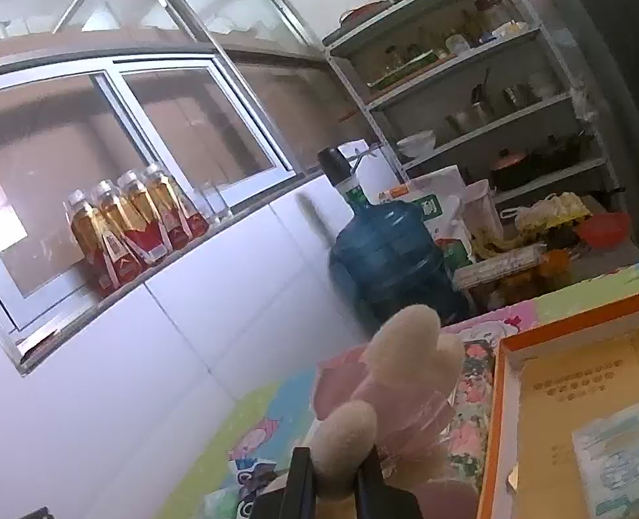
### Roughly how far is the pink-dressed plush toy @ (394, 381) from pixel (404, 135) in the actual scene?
2.276 m

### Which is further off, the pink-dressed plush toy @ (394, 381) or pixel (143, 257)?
pixel (143, 257)

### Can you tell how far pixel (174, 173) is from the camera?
0.908 m

